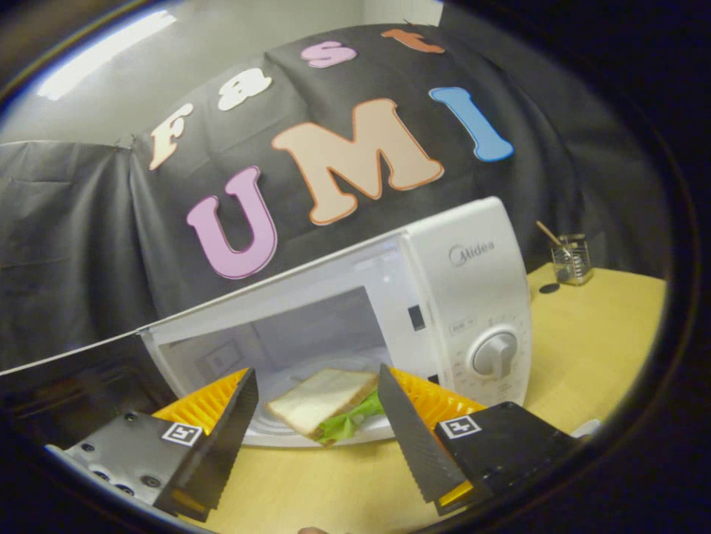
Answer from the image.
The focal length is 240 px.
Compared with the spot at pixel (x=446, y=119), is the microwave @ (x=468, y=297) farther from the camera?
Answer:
No.
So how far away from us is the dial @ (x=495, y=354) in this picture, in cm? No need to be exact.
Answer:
15
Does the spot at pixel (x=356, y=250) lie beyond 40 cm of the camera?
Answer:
No.
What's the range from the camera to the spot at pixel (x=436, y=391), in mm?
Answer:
108
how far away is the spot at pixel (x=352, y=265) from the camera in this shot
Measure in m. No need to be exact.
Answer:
0.18
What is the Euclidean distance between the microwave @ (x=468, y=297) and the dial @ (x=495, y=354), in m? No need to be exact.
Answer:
0.06
